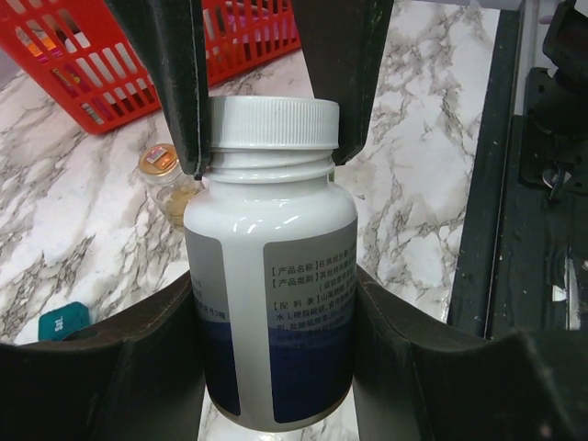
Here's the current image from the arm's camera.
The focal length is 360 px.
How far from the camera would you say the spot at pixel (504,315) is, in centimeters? Approximately 32.0 centimeters.
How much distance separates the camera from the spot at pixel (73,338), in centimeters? The depth is 7.5 centimeters.
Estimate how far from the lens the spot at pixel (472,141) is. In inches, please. 16.8 inches.
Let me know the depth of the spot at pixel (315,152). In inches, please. That's 3.4 inches.
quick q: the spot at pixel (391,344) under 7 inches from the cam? yes
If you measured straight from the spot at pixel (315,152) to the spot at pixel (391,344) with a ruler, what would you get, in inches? Estimated: 1.8 inches.
